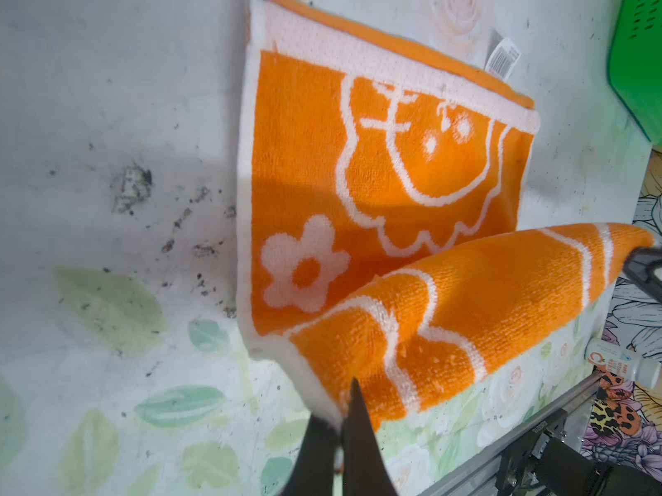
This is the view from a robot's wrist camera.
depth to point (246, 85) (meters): 0.119
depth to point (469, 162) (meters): 0.198
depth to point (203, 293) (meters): 0.130
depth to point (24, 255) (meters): 0.098
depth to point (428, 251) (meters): 0.191
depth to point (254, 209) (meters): 0.129
